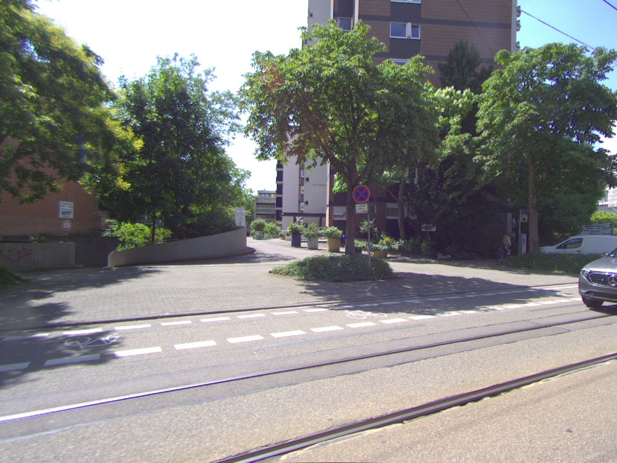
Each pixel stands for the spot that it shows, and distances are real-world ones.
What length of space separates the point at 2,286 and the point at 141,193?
1567 cm

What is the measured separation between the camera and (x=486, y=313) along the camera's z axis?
722 cm

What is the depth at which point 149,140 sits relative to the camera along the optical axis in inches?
834

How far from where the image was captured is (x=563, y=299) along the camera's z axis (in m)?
8.87

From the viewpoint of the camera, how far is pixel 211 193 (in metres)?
26.4

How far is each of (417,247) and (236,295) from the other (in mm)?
17081

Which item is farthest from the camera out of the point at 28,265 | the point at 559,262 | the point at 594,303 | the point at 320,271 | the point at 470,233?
the point at 470,233

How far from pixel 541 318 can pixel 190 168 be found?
22325mm

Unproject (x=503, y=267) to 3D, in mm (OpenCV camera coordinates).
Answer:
(9090, 1596, 17028)

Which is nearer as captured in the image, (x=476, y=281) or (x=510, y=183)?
(x=476, y=281)

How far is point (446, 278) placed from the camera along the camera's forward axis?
41.9ft

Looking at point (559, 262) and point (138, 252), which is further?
point (138, 252)

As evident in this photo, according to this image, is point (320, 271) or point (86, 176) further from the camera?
point (86, 176)

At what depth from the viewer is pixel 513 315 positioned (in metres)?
6.96

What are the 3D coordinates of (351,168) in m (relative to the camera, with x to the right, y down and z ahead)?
(1.62, -2.24, 13.89)

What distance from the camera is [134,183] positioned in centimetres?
2213

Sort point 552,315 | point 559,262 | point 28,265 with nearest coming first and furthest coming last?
point 552,315 < point 28,265 < point 559,262

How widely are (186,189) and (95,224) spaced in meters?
19.2

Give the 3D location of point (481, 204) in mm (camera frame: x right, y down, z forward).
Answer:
(10258, -1520, 21823)

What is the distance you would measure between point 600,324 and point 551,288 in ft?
17.3

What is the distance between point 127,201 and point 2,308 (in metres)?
14.4

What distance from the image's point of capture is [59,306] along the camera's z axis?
7692 mm

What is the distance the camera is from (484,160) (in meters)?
18.3
